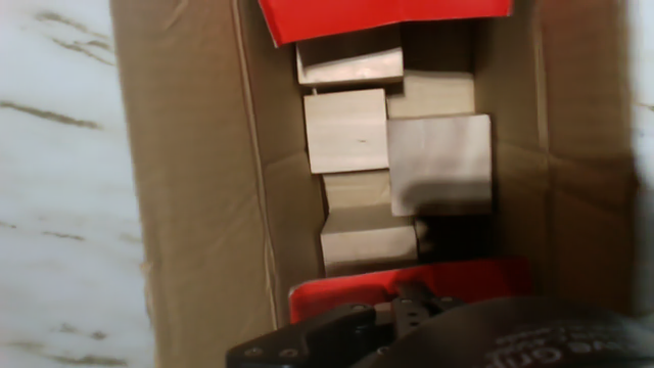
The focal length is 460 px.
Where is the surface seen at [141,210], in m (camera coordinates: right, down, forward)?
(-0.065, 0.008, 0.156)

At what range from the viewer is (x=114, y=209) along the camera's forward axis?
36.9cm

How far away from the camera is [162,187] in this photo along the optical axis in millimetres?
161

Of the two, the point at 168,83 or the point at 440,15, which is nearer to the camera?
the point at 168,83

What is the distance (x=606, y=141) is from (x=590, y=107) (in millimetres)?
15

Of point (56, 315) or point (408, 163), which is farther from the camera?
point (56, 315)

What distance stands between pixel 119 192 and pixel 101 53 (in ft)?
0.349

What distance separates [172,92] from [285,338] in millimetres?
98

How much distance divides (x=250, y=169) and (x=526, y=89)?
12.7 centimetres

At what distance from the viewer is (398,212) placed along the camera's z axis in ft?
0.909

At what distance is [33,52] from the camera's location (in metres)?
0.356

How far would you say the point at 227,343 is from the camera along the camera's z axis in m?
0.189

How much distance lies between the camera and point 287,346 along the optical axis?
0.362 feet

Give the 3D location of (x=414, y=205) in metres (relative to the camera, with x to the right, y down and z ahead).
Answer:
(0.048, 0.012, 0.275)

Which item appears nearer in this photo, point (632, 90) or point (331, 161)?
point (632, 90)

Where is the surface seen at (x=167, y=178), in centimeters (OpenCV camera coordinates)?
(-5.9, -0.3, 16.3)

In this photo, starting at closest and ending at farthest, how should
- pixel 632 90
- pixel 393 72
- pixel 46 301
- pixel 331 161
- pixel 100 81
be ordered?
pixel 632 90, pixel 393 72, pixel 331 161, pixel 100 81, pixel 46 301

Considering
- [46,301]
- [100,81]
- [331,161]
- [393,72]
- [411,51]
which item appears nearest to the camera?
[393,72]

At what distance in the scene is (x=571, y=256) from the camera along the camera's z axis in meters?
0.172

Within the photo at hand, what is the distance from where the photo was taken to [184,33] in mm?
169

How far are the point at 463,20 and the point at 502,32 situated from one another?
8.1cm

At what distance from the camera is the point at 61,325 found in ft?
1.282
